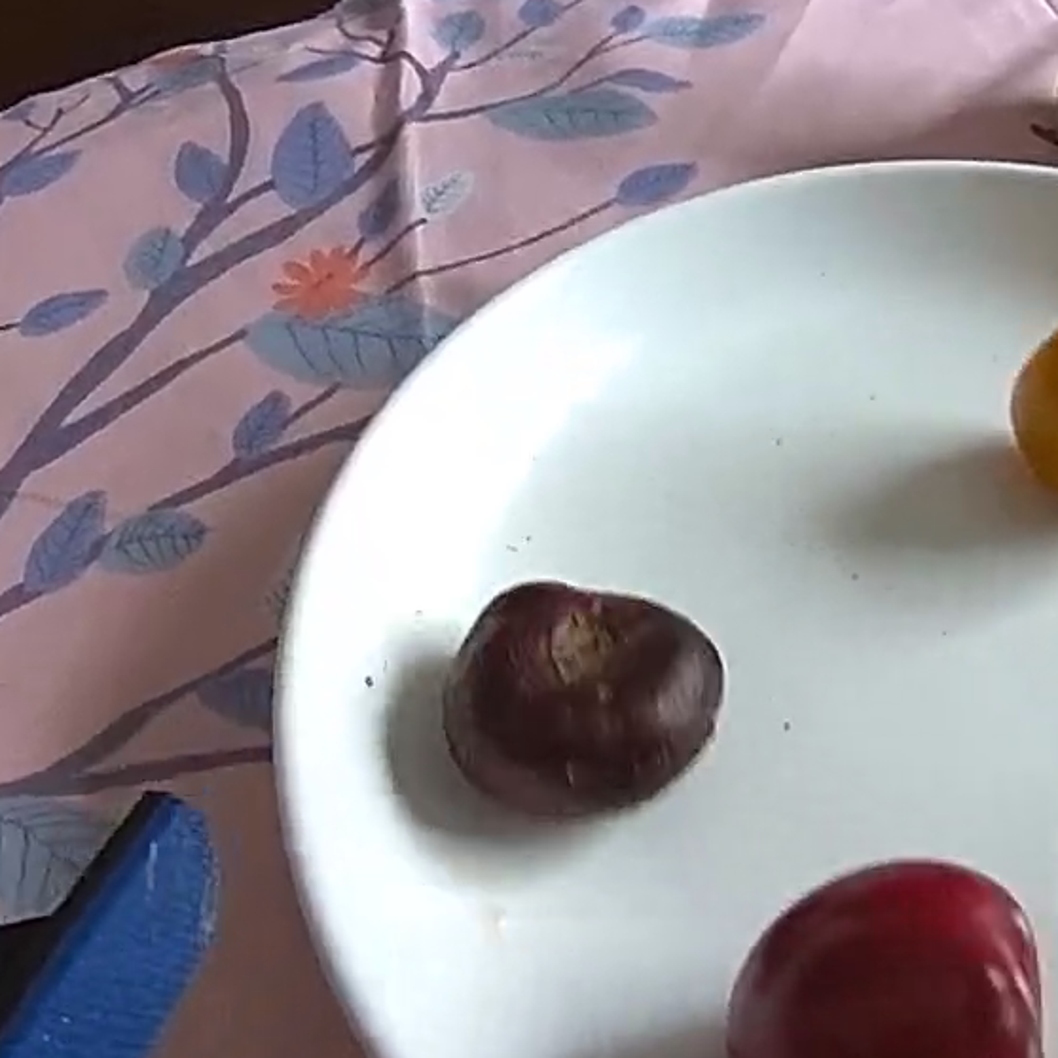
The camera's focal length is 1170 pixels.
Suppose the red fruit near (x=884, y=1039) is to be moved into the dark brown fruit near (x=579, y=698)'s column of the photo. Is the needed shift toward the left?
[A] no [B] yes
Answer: B
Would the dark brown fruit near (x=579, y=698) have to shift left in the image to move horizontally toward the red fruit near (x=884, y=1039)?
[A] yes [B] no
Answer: B
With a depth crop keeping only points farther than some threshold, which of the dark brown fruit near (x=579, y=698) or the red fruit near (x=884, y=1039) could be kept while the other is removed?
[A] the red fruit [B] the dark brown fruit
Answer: B
